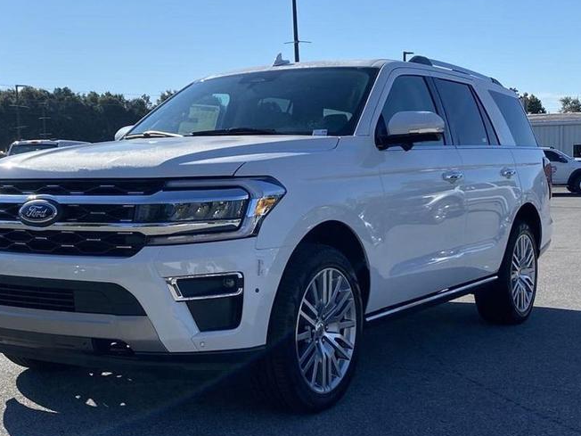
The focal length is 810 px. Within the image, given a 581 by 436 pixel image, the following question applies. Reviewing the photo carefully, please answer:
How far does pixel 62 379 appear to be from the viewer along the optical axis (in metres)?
5.11

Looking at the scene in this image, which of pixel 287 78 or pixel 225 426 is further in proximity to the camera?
pixel 287 78

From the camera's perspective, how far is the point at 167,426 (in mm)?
4242

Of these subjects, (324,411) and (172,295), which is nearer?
(172,295)

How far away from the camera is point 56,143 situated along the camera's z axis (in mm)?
18950

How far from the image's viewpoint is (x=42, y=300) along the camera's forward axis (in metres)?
4.02

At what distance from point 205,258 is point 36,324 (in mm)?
946

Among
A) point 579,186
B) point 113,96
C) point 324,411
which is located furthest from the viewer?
point 113,96

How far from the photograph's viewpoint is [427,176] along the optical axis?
5549 mm

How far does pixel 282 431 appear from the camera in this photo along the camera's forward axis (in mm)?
4180

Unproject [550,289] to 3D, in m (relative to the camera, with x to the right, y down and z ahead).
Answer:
(2.80, 0.77, 8.87)

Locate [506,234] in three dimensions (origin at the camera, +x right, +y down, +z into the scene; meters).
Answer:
(1.81, 0.13, 6.85)

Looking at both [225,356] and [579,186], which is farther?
[579,186]

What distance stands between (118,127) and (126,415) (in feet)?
164

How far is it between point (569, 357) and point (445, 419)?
1.85 m

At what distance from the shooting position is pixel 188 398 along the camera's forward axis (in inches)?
187

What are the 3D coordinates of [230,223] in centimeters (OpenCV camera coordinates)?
(-29, 3, 388)

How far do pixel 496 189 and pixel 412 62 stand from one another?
1350mm

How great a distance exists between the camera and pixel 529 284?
23.9 feet

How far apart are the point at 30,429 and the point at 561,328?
178 inches

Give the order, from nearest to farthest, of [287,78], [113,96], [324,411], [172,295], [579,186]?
1. [172,295]
2. [324,411]
3. [287,78]
4. [579,186]
5. [113,96]

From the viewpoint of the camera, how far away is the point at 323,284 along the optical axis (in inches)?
176

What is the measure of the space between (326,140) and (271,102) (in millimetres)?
863
